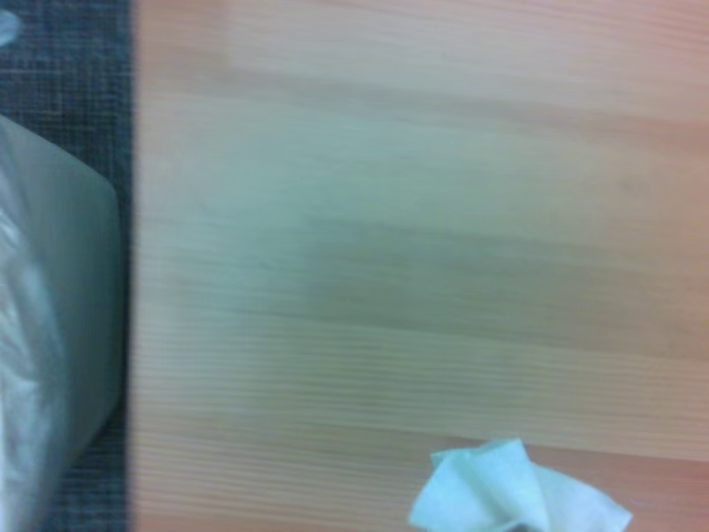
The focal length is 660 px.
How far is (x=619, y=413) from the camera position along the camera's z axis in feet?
0.873

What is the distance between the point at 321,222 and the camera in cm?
25.3

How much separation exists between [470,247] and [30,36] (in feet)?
2.224

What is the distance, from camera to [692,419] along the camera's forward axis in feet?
0.884

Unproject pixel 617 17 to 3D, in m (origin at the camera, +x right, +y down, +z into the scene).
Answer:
(0.100, -0.099, 0.263)

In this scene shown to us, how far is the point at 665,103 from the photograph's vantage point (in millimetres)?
271

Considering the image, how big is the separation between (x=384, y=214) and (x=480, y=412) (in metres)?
0.086

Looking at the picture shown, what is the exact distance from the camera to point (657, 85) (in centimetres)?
26.5

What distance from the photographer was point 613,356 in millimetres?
265

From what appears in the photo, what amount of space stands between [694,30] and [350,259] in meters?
0.165

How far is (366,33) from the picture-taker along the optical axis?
25.3cm

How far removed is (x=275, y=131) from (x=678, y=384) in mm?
188

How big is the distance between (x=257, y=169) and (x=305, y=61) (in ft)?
0.145

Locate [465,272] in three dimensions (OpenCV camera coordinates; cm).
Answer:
(4.1, 0.1, 26.5)

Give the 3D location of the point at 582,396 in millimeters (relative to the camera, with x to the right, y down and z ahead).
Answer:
(86, 50, 264)

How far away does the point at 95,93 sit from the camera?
2.435 feet

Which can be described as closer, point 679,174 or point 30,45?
point 679,174

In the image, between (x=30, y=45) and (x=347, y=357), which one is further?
(x=30, y=45)

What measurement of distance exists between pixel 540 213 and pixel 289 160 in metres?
0.100

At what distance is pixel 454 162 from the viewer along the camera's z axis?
257mm
